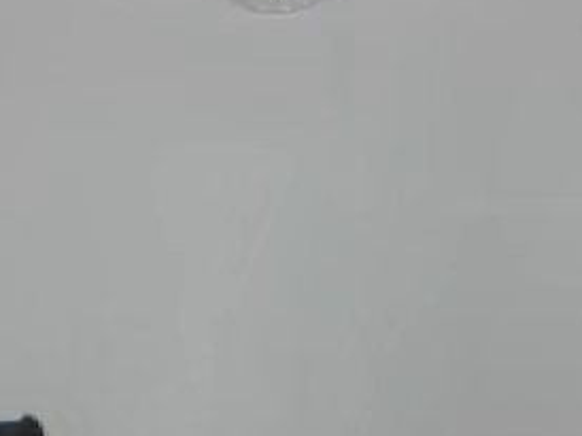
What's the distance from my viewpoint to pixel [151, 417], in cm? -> 36.7 cm, roughly.
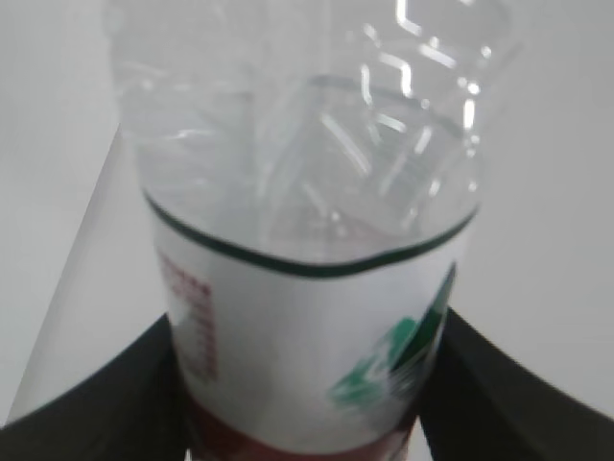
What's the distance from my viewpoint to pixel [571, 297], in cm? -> 40.6 cm, roughly.
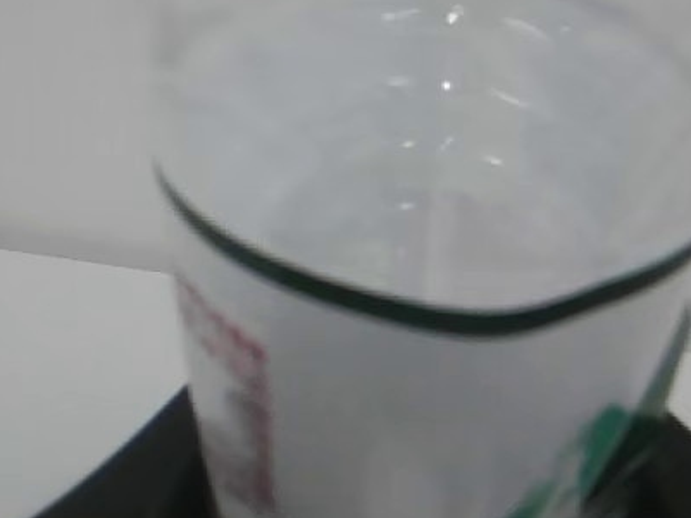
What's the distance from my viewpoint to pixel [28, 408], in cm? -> 37.6 cm, roughly.
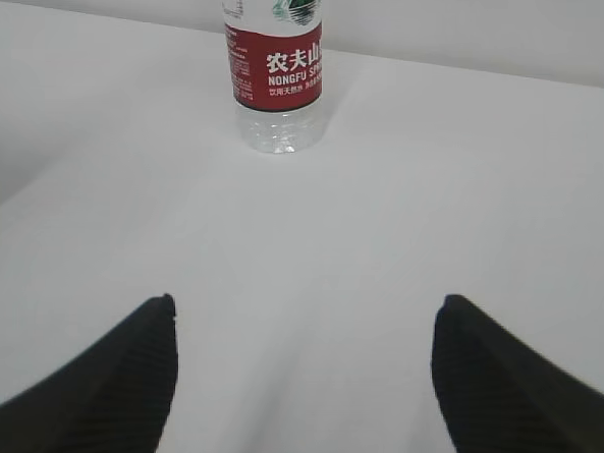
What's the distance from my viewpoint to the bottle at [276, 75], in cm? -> 31.2 cm, roughly.
